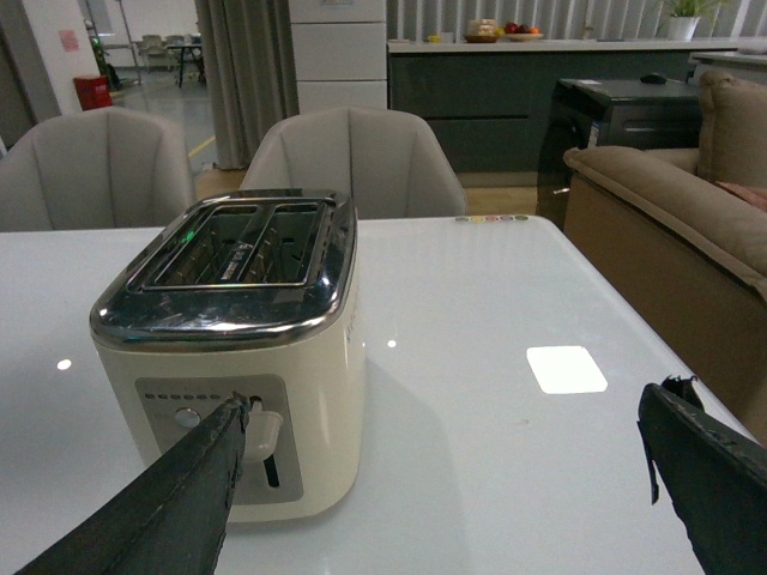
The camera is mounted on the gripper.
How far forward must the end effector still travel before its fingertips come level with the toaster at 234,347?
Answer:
Still 12.9 centimeters.
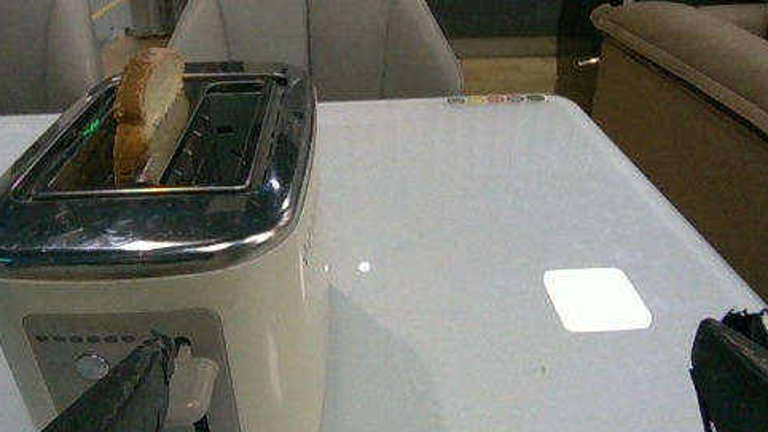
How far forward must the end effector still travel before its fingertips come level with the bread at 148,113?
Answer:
Still 24.0 centimeters.
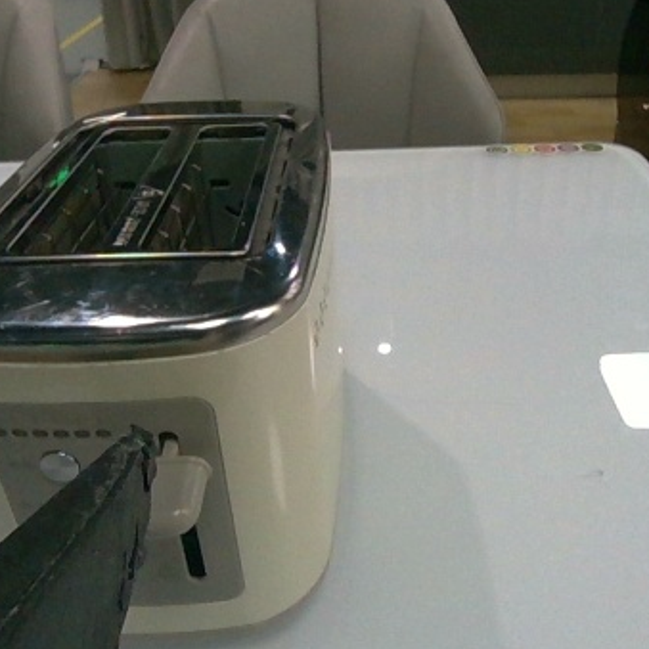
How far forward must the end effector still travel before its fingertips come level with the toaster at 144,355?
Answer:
Still 12.9 centimeters.
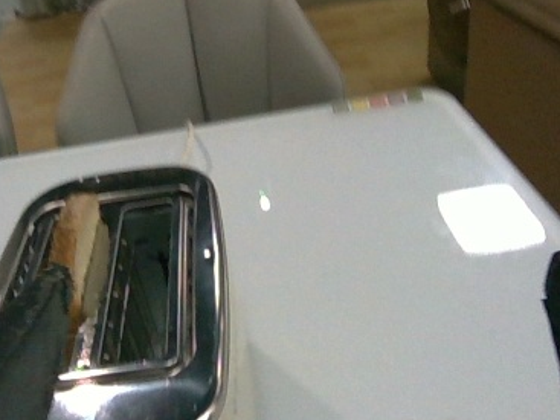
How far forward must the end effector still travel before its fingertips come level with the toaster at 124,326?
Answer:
Still 19.1 centimeters.
